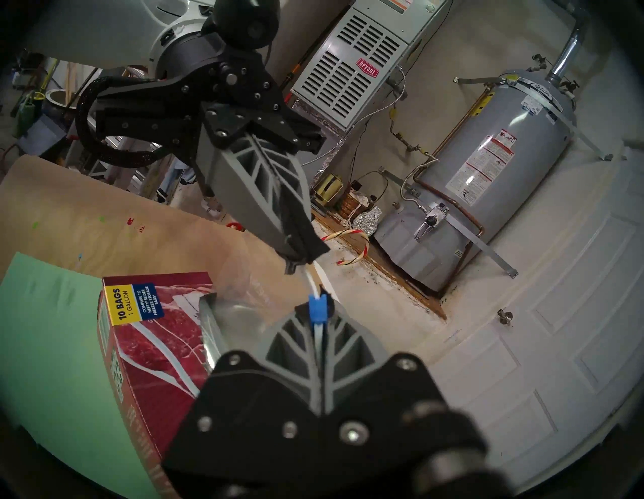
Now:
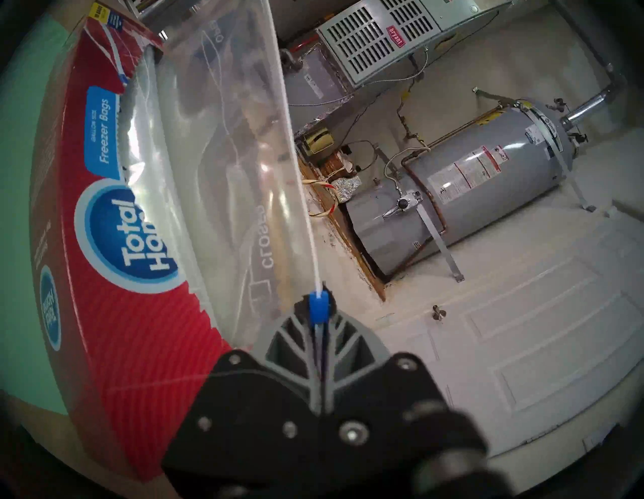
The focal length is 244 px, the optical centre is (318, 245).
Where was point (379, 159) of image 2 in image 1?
[391, 183]
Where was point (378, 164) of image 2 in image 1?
[392, 188]
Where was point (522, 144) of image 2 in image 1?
[523, 117]
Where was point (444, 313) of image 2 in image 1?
[510, 315]
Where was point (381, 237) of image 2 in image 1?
[421, 258]
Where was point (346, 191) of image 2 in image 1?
[370, 224]
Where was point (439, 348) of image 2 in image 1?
[517, 353]
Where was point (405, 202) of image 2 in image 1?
[433, 219]
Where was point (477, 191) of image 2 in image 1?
[498, 181]
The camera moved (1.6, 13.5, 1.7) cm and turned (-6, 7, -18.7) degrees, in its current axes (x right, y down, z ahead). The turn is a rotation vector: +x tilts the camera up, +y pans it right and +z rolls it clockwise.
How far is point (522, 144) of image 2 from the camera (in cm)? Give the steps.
Same point in image 1: (523, 117)
Lens distortion: too large to triangulate
Estimated depth ~ 120.5 cm
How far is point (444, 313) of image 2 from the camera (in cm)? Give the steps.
Same point in image 1: (510, 315)
Lens distortion: too large to triangulate
Estimated depth ~ 121.2 cm
